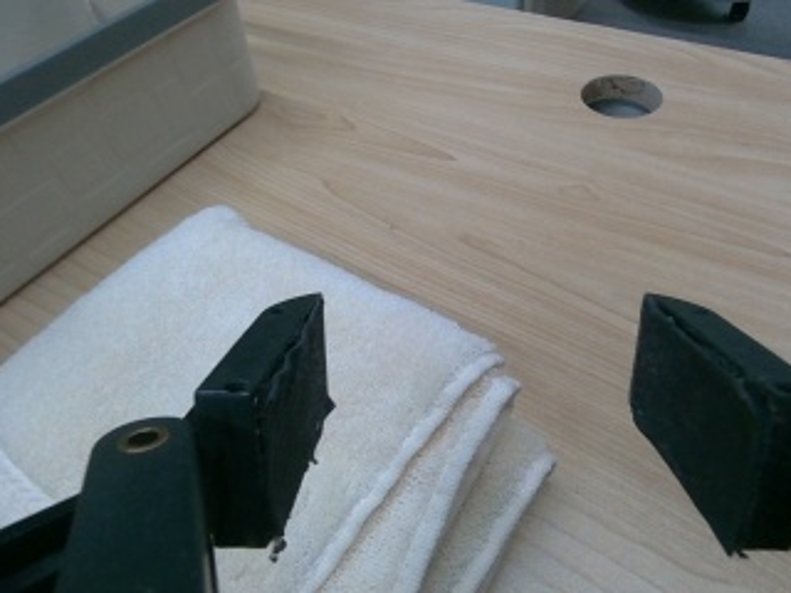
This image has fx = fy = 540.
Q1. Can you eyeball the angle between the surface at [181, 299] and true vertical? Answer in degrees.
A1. 82

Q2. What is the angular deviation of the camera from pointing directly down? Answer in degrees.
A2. 40

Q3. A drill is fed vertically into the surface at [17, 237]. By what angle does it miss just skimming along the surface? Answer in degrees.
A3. 5

